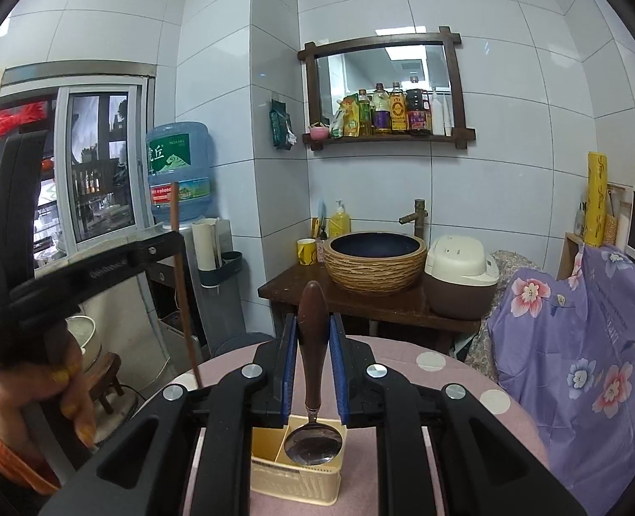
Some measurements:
[request] The point at (461, 66) — depth? Reply in plain English.
[reply] Close to 75.0 centimeters.
[request] In this picture, how far from the camera is the point at (363, 282)? Reply in plain English.
[reply] I'd say 81.2 centimeters.
[request] What's the depth to the point at (387, 239)? Reply in plain English.
[reply] It's roughly 104.9 centimeters from the lens.
[request] Which is the closer of the two, the point at (172, 178) or the point at (348, 238)? Reply in plain English.
[reply] The nearer one is the point at (172, 178).
[request] how far away is the point at (170, 188) from the camera in this shot
Reply in plain English.
[reply] The depth is 80.0 centimeters.
[request] How far is the point at (117, 129) from me, looking through this camera? Reply in plain English.
[reply] It's roughly 80.9 centimeters from the lens.
[request] Find the real distance, not the image one, between the point at (117, 129) and the point at (348, 238). Reply in plain English.
[reply] Close to 118.3 centimeters.
